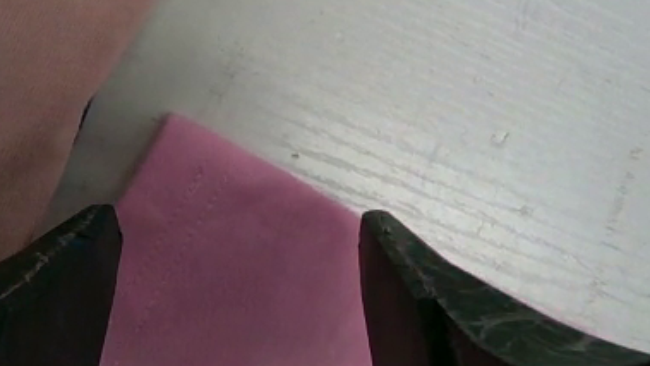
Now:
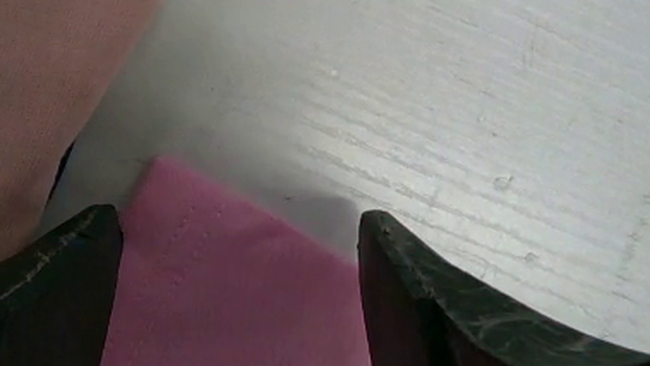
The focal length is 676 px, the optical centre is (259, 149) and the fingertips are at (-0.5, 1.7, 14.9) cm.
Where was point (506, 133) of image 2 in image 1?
[501, 92]
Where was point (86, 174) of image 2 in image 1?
[105, 129]
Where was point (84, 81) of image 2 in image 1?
[107, 32]
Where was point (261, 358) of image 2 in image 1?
[270, 307]
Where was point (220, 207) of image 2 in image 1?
[231, 163]
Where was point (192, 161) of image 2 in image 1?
[205, 118]
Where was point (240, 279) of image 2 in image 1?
[251, 231]
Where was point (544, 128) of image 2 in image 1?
[536, 87]
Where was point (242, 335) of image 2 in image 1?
[252, 285]
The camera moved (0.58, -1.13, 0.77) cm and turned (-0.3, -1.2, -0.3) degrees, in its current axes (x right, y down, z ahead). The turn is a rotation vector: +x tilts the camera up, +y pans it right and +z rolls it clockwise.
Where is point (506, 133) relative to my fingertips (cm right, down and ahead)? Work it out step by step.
Match in image 1: (501, 92)
Lens distortion: small
Without the rotation = (501, 92) rotated by (0.3, 1.2, 0.3) degrees = (518, 89)
Disparity in y = 89 - 133 = -44 px
Pixels from centre = 89 - 149 = -60 px
Depth = (focal length × move down - pixels from centre × move ahead) / disparity = (676 × (-1.13) - (-60) × 0.77) / (-44) = (-763.88 - (-46.2)) / (-44) = -717.68 / (-44) = 16.3 cm
Right of the camera = (x - centre x) × depth / focal length = (506 - 259) × 16.3 / 676 = 6.0 cm
Down from the camera = (y - centre y) × depth / focal length = (133 - 149) × 16.3 / 676 = -0.4 cm
From the fingertips = (right, down, depth) - fingertips = (6.0, -0.4, 16.3) - (-0.5, 1.7, 14.9) = (6.5, -2.1, 1.4) cm
Between the fingers? no
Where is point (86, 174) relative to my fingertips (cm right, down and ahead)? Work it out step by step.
Match in image 1: (105, 129)
Lens distortion: small
Without the rotation = (105, 129) rotated by (0.3, 1.2, 0.3) degrees = (120, 125)
Disparity in y = 125 - 174 = -49 px
Pixels from centre = 125 - 149 = -24 px
Depth = (focal length × move down - pixels from centre × move ahead) / disparity = (676 × (-1.13) - (-24) × 0.77) / (-49) = (-763.88 - (-18.48)) / (-49) = -745.4 / (-49) = 15.2 cm
Right of the camera = (x - centre x) × depth / focal length = (86 - 259) × 15.2 / 676 = -3.9 cm
Down from the camera = (y - centre y) × depth / focal length = (174 - 149) × 15.2 / 676 = 0.6 cm
From the fingertips = (right, down, depth) - fingertips = (-3.9, 0.6, 15.2) - (-0.5, 1.7, 14.9) = (-3.4, -1.1, 0.3) cm
Between the fingers? maybe
